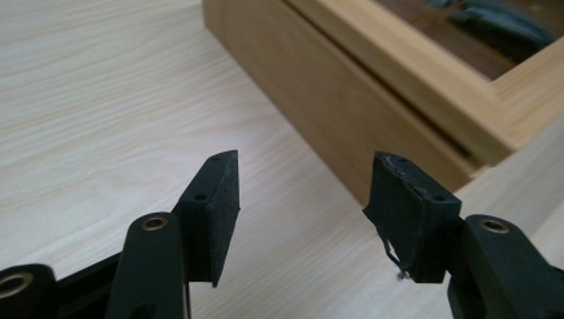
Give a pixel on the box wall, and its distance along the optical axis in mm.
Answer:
[313, 93], 167 mm

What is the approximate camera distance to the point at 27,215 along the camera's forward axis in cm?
15.0

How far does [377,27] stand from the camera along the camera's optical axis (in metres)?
0.125

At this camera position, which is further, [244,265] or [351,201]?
[351,201]

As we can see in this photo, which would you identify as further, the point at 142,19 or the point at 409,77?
the point at 142,19

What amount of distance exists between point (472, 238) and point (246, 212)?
120 millimetres

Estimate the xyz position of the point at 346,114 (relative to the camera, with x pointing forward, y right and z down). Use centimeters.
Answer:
(15.2, 3.5, -2.3)

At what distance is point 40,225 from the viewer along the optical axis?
14.8 centimetres

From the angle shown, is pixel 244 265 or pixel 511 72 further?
pixel 244 265

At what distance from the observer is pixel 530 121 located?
101 millimetres

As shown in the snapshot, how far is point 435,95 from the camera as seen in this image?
0.348ft

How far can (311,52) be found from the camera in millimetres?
153

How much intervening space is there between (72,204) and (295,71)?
0.146 m

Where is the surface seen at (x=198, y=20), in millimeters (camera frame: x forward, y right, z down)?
(257, -73, -124)

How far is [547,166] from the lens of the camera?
8.47 inches

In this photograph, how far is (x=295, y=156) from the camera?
191 millimetres

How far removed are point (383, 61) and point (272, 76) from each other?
93 mm

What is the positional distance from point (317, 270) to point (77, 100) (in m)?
0.191
